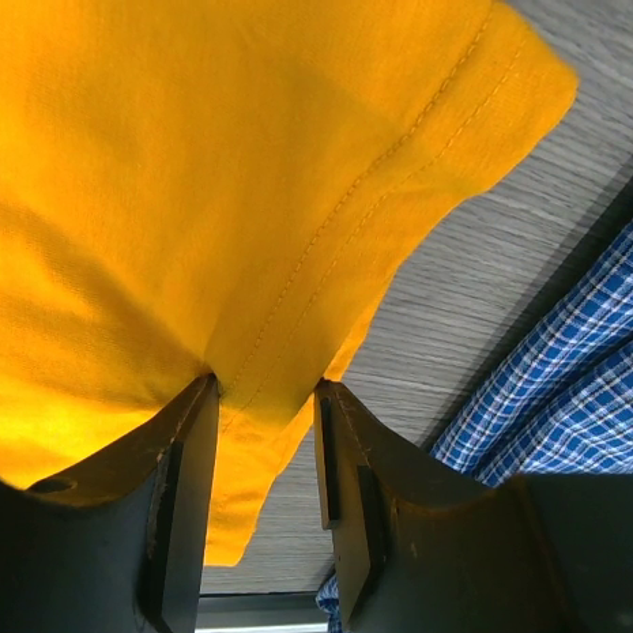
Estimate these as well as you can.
If the blue checked cloth located at (603, 369) were slid sideways to the nearer side edge of the photo, which edge would it reach, left or right? right
If the orange t-shirt located at (46, 204) were pushed a little toward the right edge of the frame, would it get farther from the centre? no
